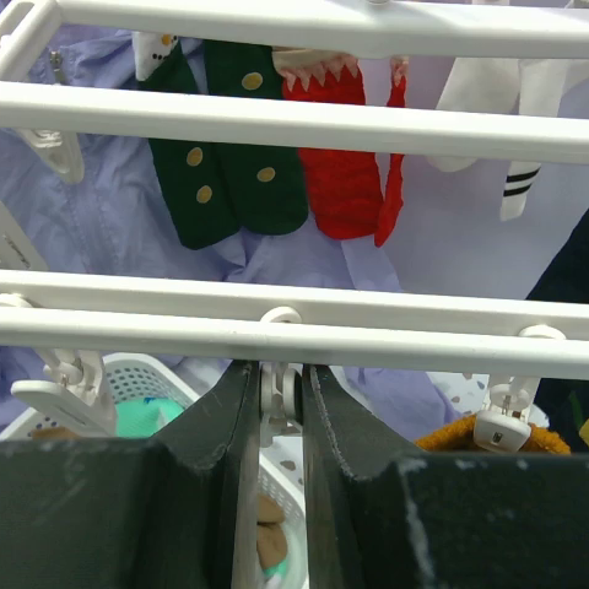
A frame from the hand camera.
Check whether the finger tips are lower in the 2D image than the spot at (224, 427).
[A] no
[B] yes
[A] no
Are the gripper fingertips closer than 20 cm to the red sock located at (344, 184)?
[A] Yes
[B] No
[B] No
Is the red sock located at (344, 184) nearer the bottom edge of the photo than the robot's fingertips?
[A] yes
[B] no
[B] no
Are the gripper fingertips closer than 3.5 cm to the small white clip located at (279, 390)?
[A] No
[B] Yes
[B] Yes
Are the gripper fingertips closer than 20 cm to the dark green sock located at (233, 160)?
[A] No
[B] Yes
[A] No
